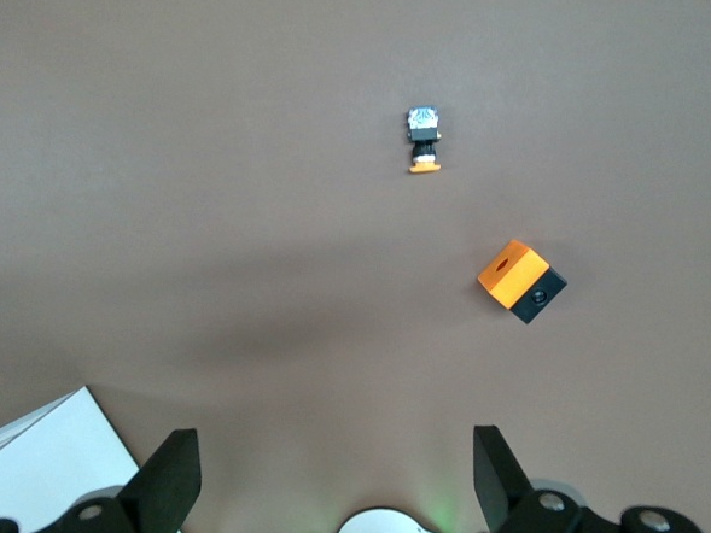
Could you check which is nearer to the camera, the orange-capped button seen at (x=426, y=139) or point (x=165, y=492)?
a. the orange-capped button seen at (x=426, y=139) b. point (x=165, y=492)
b.
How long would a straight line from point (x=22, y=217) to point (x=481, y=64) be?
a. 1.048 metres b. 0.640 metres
b.
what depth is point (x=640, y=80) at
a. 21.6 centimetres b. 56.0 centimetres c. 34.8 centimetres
b.
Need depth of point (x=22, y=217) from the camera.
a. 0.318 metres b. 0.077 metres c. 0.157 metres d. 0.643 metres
d.
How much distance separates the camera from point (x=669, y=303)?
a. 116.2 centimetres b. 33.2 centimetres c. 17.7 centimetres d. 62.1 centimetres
d.
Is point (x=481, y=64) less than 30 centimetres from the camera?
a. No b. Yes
a.
